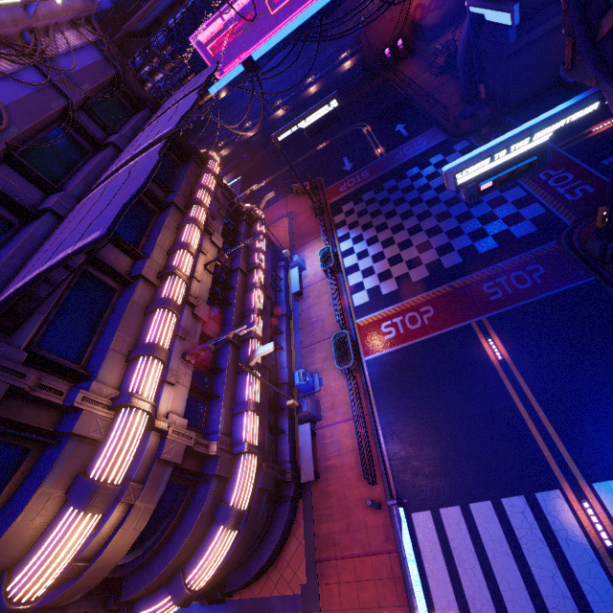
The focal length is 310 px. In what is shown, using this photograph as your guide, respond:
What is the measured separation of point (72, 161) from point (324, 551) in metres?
17.4

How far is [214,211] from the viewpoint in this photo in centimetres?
1723

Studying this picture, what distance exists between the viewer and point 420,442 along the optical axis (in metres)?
12.7

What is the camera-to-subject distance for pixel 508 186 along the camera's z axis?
707 inches

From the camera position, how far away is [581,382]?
11.1m

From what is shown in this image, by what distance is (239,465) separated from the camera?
34.8ft

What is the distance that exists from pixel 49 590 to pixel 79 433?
4.61m

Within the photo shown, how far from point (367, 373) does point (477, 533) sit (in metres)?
7.37

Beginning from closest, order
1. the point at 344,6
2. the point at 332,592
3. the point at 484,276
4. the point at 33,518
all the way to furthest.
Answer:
the point at 33,518, the point at 332,592, the point at 484,276, the point at 344,6

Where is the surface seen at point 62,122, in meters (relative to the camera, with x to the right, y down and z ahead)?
(-8.77, -6.64, 11.03)

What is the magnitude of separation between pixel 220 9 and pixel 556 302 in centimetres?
2272

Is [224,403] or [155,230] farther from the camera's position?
[155,230]

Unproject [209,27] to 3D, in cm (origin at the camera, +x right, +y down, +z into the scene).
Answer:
(-555, -1594, 1750)

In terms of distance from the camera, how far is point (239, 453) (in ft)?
35.3

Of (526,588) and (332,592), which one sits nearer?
(526,588)

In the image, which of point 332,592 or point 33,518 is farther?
point 332,592

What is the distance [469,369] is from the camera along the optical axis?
43.6 ft

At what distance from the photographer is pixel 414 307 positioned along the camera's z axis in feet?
54.1

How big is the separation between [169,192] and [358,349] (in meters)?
12.5

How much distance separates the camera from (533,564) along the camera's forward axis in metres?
9.20

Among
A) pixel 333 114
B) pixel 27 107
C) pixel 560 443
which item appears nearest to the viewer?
pixel 27 107

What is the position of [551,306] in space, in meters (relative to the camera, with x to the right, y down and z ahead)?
(10.43, -0.02, 13.06)

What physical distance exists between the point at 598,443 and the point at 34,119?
67.6ft
